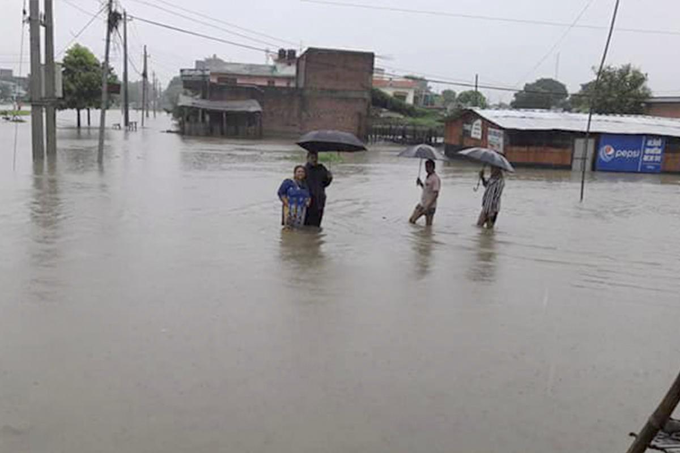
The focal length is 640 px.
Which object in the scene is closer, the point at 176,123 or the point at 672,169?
the point at 672,169

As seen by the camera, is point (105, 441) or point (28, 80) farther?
point (28, 80)

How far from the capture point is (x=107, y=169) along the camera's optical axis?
2061cm

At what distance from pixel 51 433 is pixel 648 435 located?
10.5 feet

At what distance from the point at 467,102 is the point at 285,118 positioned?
3125 centimetres

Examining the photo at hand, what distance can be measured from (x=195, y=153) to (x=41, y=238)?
69.0 feet

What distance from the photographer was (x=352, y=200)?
53.1 feet

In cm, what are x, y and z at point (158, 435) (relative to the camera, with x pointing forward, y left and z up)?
(379, 107, -123)

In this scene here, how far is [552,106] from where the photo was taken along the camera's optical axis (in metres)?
72.9

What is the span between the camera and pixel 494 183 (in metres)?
11.6

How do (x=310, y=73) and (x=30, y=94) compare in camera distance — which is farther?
(x=310, y=73)

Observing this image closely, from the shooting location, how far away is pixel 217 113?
51.1 metres

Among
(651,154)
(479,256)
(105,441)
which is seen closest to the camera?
(105,441)

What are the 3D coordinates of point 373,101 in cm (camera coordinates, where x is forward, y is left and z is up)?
(5603, -294, 1089)

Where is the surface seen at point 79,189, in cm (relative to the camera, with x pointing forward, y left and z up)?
(1504, 609, 87)

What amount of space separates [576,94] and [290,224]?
41.8 metres

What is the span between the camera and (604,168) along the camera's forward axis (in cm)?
3300

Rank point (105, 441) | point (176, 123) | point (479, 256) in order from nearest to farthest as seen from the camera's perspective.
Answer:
point (105, 441), point (479, 256), point (176, 123)

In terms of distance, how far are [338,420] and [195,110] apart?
49.4 metres

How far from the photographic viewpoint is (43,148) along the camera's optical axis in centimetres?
2141

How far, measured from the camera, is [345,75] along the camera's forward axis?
52094 mm

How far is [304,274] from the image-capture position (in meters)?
7.86

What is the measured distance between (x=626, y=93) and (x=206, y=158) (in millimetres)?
34985
